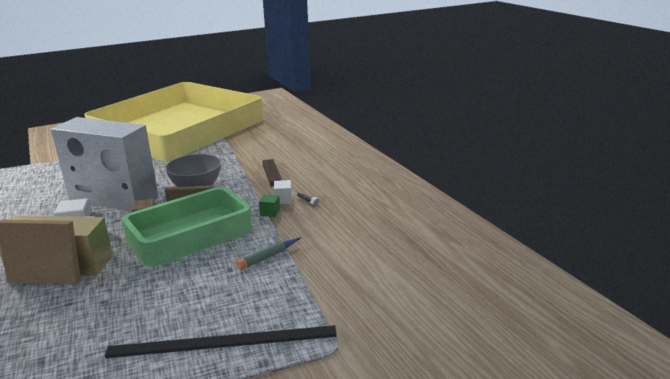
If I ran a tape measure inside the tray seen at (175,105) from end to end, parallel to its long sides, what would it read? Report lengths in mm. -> 267 millimetres
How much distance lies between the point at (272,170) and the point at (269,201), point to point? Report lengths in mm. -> 151 millimetres
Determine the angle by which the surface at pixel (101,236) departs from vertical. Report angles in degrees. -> 0°
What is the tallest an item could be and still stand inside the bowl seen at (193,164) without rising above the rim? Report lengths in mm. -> 37 millimetres
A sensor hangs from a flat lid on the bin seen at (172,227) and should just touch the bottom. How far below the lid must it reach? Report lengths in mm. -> 27 millimetres
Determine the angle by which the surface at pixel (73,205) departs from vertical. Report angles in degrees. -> 90°
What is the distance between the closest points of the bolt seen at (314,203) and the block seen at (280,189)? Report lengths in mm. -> 8 millimetres
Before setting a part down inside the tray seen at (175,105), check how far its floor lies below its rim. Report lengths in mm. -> 47 millimetres
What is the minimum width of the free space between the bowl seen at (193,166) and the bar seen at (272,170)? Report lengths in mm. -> 80 millimetres
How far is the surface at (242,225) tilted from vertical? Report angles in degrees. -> 0°
